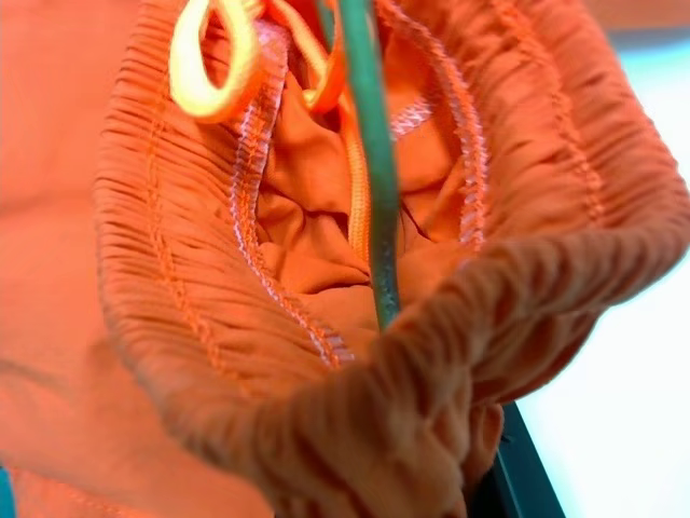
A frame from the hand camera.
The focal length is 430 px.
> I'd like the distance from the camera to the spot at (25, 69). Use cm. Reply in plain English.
The z-distance from the camera to the spot at (25, 69) is 11.9 cm.
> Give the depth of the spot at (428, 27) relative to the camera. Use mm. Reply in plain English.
Looking through the camera, the spot at (428, 27) is about 82 mm away.
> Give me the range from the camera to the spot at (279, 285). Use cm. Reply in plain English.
The spot at (279, 285) is at a depth of 8.7 cm.
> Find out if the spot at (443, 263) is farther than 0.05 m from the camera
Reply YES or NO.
YES
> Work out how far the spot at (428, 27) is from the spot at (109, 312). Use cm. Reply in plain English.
The Euclidean distance from the spot at (428, 27) to the spot at (109, 312) measures 8.0 cm.
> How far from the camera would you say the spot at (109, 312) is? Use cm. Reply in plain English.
The spot at (109, 312) is at a depth of 7.4 cm.
